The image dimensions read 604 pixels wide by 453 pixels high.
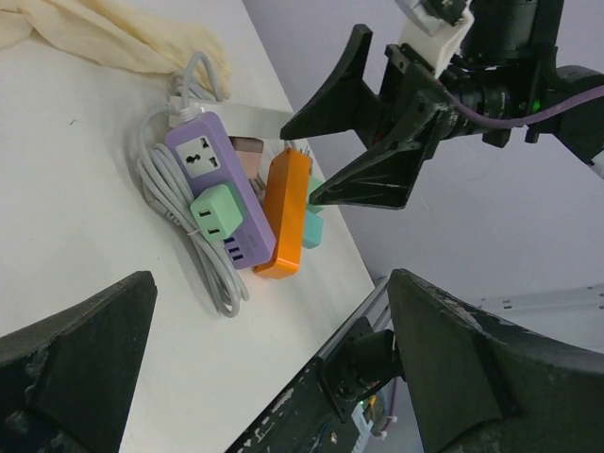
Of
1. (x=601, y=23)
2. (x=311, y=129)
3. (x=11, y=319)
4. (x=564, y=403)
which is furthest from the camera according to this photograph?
(x=601, y=23)

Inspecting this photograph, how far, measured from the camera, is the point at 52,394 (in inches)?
3.03

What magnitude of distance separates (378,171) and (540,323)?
0.277m

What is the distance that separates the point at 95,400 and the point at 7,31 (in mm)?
331

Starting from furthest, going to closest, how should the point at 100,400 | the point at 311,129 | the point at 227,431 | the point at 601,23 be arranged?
the point at 601,23, the point at 311,129, the point at 227,431, the point at 100,400

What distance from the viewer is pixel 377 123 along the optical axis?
37.1 cm

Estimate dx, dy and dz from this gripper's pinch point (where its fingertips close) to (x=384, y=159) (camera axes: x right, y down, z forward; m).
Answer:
(0.074, -0.070, 0.168)

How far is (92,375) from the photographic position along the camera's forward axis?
9.5 centimetres

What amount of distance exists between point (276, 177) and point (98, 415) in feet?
1.358

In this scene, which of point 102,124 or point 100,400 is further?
point 102,124

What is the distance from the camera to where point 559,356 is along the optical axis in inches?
2.95

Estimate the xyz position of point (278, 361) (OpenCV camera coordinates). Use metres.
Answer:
(-0.026, 0.147, 0.441)

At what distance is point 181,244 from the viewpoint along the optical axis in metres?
0.384

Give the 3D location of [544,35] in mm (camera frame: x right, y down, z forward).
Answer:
(191, -151, 334)

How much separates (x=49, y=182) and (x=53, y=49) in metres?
0.137

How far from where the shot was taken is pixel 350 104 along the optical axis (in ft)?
1.289

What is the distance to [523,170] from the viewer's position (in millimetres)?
723

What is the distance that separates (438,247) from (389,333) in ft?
1.059

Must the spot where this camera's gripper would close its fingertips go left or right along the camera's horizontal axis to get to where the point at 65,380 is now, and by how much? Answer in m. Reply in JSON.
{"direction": "left", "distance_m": 0.038}

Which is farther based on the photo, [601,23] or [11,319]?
[601,23]

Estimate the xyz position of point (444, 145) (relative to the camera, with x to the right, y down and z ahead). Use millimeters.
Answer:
(260, -148, 764)

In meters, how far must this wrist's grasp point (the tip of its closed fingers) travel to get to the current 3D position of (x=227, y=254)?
0.273

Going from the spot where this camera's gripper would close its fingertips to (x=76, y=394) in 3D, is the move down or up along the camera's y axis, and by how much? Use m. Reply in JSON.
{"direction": "down", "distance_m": 0.018}

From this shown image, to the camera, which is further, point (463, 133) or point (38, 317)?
point (463, 133)

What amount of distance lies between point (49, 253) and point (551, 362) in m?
0.297

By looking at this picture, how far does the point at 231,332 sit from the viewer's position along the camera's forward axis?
0.397 meters

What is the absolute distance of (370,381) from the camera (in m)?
0.535
